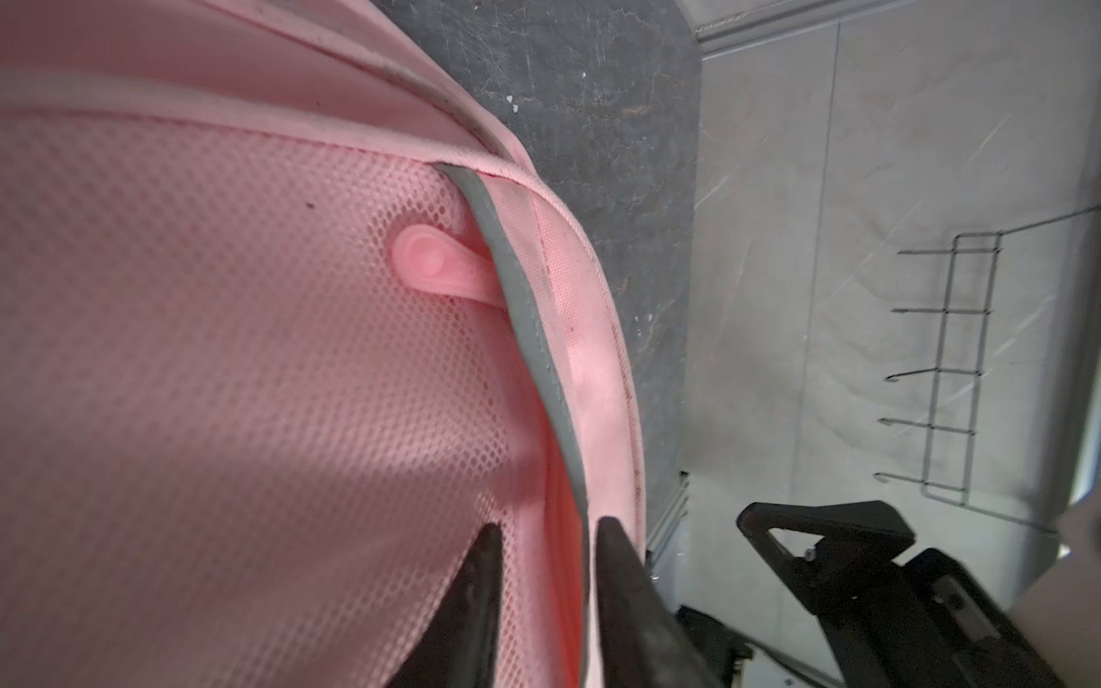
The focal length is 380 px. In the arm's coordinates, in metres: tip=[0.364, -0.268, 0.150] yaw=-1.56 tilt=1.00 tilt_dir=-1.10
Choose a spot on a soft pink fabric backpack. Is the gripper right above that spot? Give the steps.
Soft pink fabric backpack: pixel (192, 161)
Spot straight below the gripper: (546, 549)
Gap right in the picture: about -0.053 m
Gap up in the picture: about 0.078 m
Picture right, in the arm's axes = (cos(yaw), sin(yaw)) = (cos(-1.56), sin(-1.56)) = (0.011, -1.000)
Picture up, in the arm's axes = (-sin(yaw), cos(yaw)) = (1.000, 0.011)
Move = gap right * picture right + gap up * picture up = -0.053 * (0.011, -1.000) + 0.078 * (1.000, 0.011) = (0.077, 0.054) m
New position = tip + move = (0.364, -0.268) + (0.077, 0.054) = (0.441, -0.214) m
Distance to move = sqrt(0.077^2 + 0.054^2) = 0.094 m
Lined up (within 0.02 m)? 0.094 >= 0.02, so no
